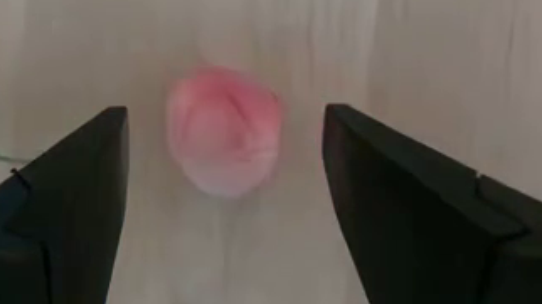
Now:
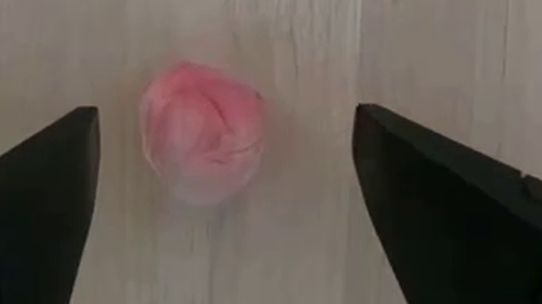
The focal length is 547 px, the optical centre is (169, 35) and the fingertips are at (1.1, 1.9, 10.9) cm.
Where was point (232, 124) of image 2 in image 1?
[252, 124]
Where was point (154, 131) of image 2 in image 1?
[180, 130]
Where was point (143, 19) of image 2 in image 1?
[171, 20]
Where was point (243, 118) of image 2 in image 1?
[262, 119]
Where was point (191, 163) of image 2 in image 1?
[213, 161]
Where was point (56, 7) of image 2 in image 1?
[90, 7]
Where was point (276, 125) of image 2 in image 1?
[292, 124]
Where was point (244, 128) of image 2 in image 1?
[263, 128]
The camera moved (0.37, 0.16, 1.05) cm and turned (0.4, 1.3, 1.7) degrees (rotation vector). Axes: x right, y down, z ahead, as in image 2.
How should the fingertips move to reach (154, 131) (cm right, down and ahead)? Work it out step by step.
Same point in image 1: (180, 130)
Lens distortion: small
With the camera's turn undone = (180, 130) rotated by (-0.4, -1.3, -1.7) degrees = (170, 134)
Disparity in x = 170 - 154 = 16 px
Pixels from centre = 170 - 169 = 1 px
Depth = (focal length · move right - pixels from centre · move ahead) / disparity = (547 · 0.37 - 1 · 1.05) / 16 = (202.39 - 1.05) / 16 = 201.34 / 16 = 12.6 cm
Right of the camera = (x - centre x) · depth / focal length = (154 - 169) · 12.6 / 547 = -0.3 cm
Down from the camera = (y - centre y) · depth / focal length = (131 - 35) · 12.6 / 547 = 2.2 cm
Offset = (right, down, depth) - fingertips = (-0.3, 2.2, 12.6) - (1.1, 1.9, 10.9) = (-1.4, 0.3, 1.7) cm
Between the fingers? maybe
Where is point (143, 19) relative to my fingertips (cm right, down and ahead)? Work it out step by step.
Same point in image 1: (171, 20)
Lens distortion: small
With the camera's turn undone = (171, 20) rotated by (-0.4, -1.3, -1.7) degrees = (158, 24)
Disparity in x = 158 - 143 = 15 px
Pixels from centre = 158 - 169 = -11 px
Depth = (focal length · move right - pixels from centre · move ahead) / disparity = (547 · 0.37 - (-11) · 1.05) / 15 = (202.39 - (-11.55)) / 15 = 213.94 / 15 = 14.3 cm
Right of the camera = (x - centre x) · depth / focal length = (143 - 169) · 14.3 / 547 = -0.7 cm
Down from the camera = (y - centre y) · depth / focal length = (19 - 35) · 14.3 / 547 = -0.4 cm
Offset = (right, down, depth) - fingertips = (-0.7, -0.4, 14.3) - (1.1, 1.9, 10.9) = (-1.8, -2.3, 3.4) cm
Between the fingers? no
